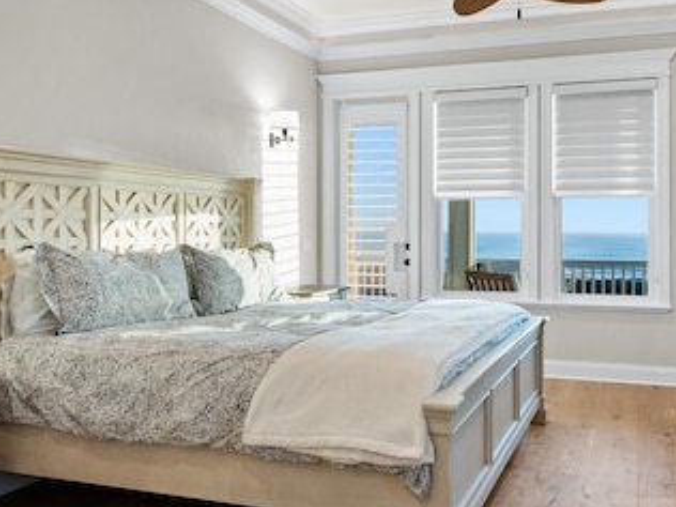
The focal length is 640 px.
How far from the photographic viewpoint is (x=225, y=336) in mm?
2703

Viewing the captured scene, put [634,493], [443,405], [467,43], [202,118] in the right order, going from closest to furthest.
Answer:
[443,405], [634,493], [202,118], [467,43]

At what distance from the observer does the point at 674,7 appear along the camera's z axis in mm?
4432

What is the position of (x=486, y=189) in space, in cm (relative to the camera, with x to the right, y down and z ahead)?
(125, -53, 519)

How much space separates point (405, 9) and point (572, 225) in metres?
2.25

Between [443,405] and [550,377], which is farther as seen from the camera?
[550,377]

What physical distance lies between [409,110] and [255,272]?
2.19 m

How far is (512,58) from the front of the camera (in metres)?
5.03

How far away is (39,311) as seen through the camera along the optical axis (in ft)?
10.00

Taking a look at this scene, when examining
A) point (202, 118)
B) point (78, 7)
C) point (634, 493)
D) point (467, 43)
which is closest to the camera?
point (634, 493)

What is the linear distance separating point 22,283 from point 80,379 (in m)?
0.68

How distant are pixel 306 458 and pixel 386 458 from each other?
0.31 metres

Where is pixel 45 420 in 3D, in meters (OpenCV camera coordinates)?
(-1.09, 0.64, 2.70)

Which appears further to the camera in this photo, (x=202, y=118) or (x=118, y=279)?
(x=202, y=118)

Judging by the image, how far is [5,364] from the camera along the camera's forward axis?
2.78m

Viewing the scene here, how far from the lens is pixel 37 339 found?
2.86m

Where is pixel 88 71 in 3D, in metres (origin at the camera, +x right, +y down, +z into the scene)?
(-1.26, -0.95, 3.60)

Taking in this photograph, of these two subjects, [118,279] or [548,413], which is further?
[548,413]

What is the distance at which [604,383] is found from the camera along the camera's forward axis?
4.68 meters

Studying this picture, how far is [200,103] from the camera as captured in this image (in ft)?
14.4

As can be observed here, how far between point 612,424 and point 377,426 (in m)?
2.30

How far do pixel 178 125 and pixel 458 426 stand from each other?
2.85 m

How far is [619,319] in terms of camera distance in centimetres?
471
